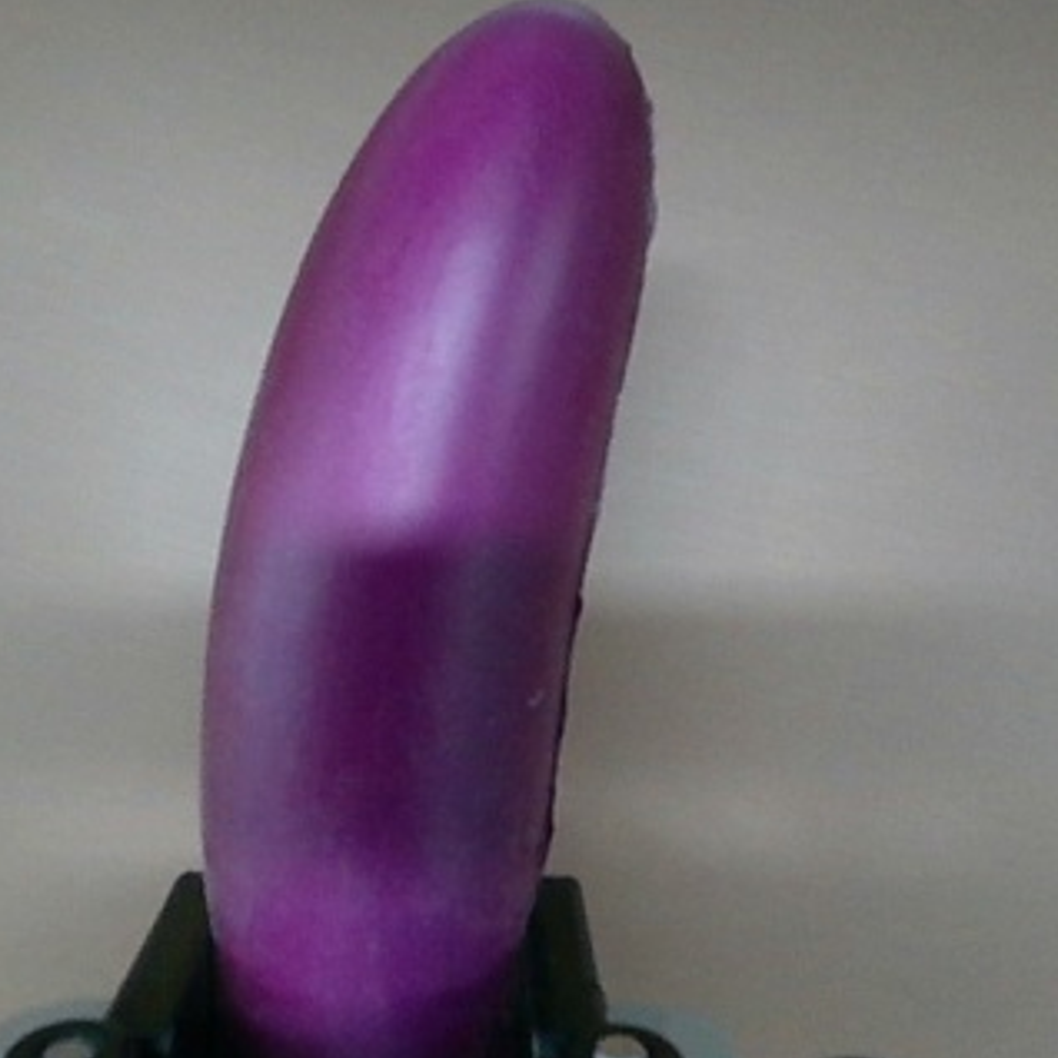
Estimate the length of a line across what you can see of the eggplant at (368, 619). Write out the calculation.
True span: about 3.6 cm
Opposite edges: (213, 597), (565, 648)
Apparent span = sqrt((565 - 213)^2 + (648 - 597)^2) = 356 px
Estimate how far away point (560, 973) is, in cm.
13.5
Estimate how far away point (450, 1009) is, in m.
0.13
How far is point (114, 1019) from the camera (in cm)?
12.4
